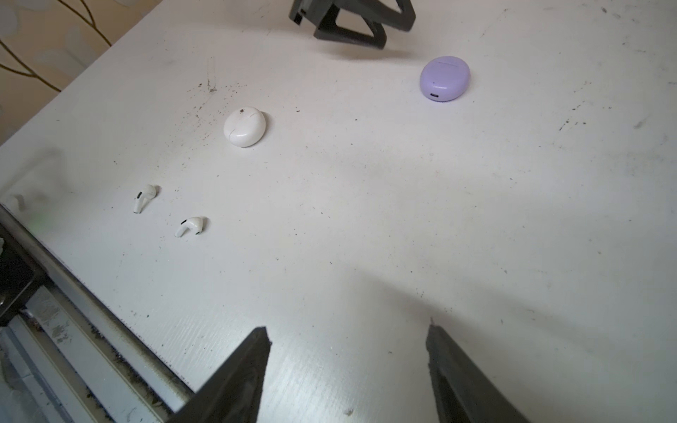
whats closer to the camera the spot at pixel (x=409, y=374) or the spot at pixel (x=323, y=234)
spot at pixel (x=409, y=374)
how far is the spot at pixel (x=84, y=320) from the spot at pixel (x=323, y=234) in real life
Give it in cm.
25.3
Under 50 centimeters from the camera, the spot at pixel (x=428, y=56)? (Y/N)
Y
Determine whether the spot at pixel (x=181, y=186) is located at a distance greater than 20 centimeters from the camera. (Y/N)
Y
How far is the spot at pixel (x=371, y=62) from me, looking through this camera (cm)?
30.3
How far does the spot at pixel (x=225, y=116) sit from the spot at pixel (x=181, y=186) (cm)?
10.4
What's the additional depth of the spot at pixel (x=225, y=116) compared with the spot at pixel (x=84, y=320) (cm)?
8.2
